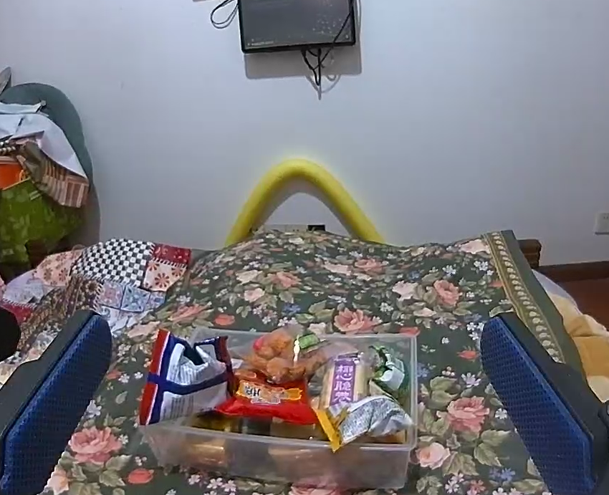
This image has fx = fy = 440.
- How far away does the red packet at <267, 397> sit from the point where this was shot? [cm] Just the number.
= 39.7
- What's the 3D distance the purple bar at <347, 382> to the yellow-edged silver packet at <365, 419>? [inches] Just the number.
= 3.4
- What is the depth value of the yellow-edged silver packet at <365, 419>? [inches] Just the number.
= 13.4
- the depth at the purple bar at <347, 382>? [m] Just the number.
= 0.427
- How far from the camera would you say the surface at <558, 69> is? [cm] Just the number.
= 133.0
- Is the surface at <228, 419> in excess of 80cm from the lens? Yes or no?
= no
